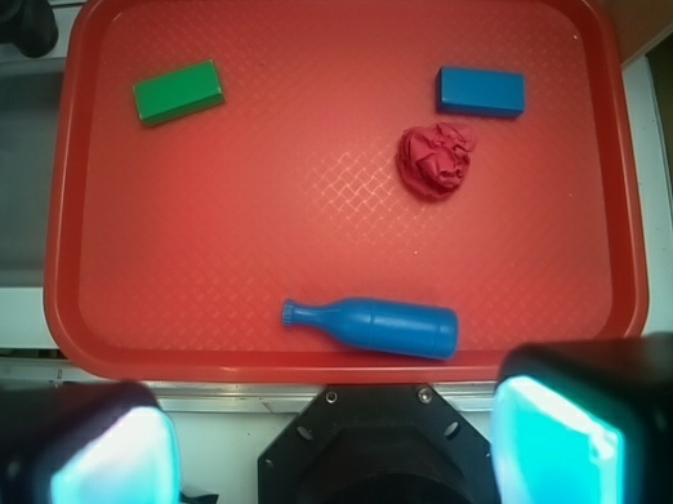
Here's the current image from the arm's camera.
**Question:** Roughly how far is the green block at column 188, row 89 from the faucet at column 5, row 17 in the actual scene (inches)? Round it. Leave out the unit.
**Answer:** 6

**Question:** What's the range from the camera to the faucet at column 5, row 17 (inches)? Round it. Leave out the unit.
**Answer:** 11

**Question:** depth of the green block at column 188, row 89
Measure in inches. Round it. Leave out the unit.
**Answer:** 12

